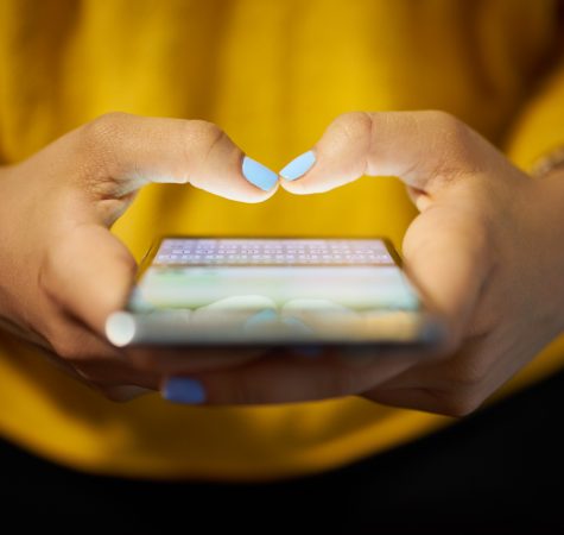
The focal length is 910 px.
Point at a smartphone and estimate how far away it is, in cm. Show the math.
Pixel: (274, 295)
Endpoints: (132, 293), (429, 300)
Span in the image = √((429 - 132)² + (300 - 293)²) = 297 px
Actual span ≈ 7.3 cm
Distance from the camera = focal length · actual span / span in the image = 910 · 7.3 / 297 = 22.4 cm
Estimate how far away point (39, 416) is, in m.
0.323
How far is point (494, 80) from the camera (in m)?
0.316
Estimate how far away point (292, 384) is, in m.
0.211
